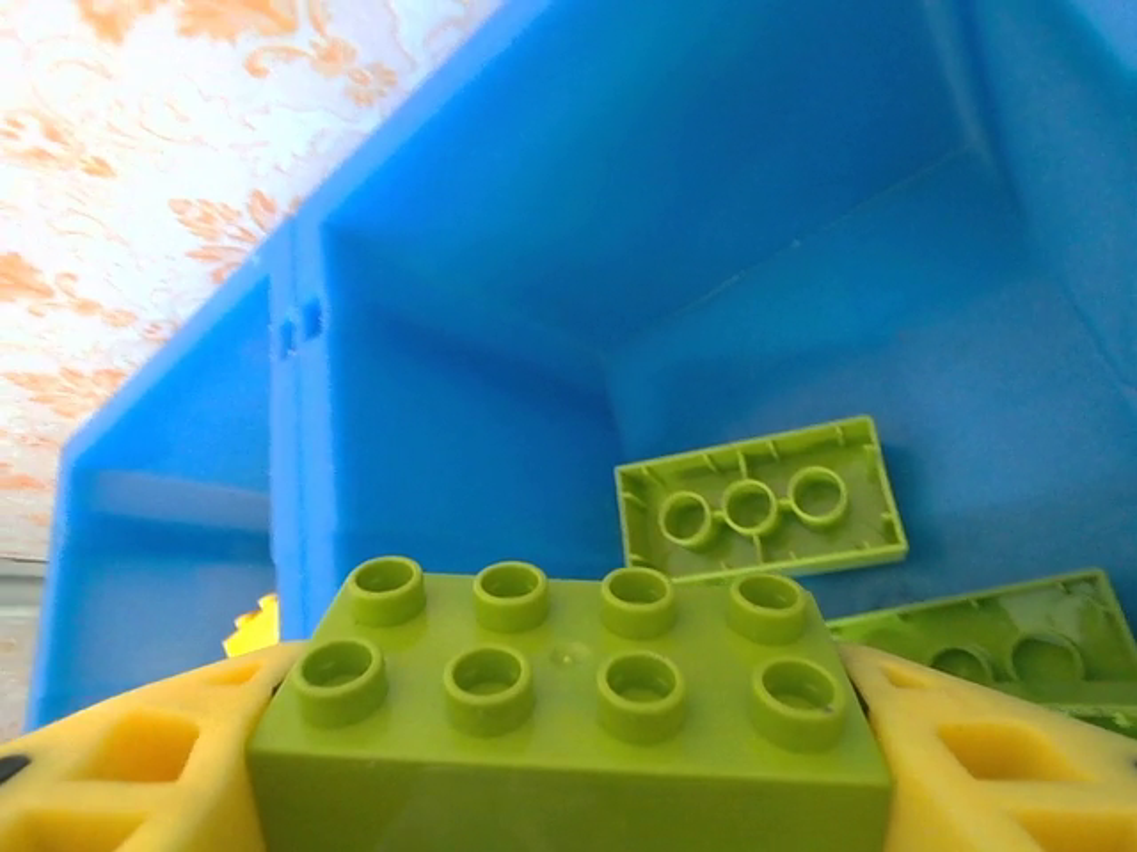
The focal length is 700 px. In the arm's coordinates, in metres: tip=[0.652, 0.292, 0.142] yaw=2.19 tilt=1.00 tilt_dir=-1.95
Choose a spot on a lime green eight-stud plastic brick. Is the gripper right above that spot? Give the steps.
Lime green eight-stud plastic brick: at (569, 684)
Where the gripper would land: (578, 681)
Error right in the picture ≈ 0.012 m
Error up in the picture ≈ 0.000 m
Picture right, in the arm's axes = (cos(yaw), sin(yaw)) = (cos(2.19), sin(2.19)) = (-0.580, 0.814)
Picture up, in the arm's axes = (-sin(yaw), cos(yaw)) = (-0.814, -0.580)
Move = error right × picture right + error up × picture up = 0.012 × (-0.580, 0.814) + 0.000 × (-0.814, -0.580) = (-0.007, 0.010) m
Target = tip + move = (0.652, 0.292) + (-0.007, 0.010) = (0.645, 0.302) m
Length of the move = √((-0.007)² + 0.010²) = 0.012 m
Lined up (within 0.02 m)? 0.012 < 0.02, so yes
